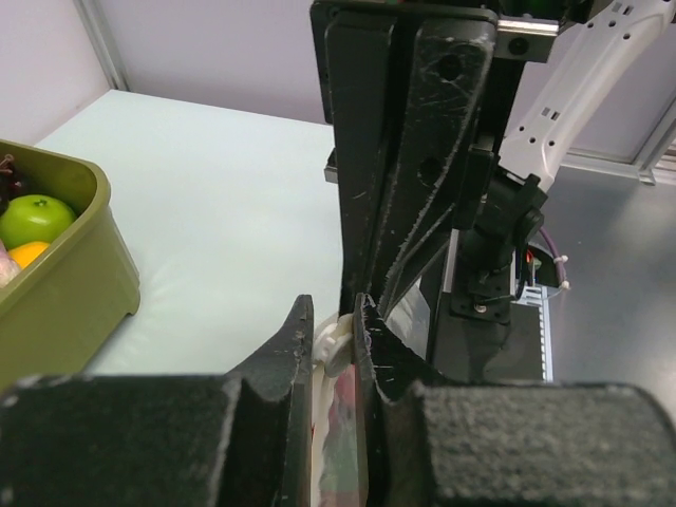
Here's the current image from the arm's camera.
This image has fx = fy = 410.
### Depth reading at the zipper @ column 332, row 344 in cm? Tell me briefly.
The camera is 14.3 centimetres from the zipper @ column 332, row 344.

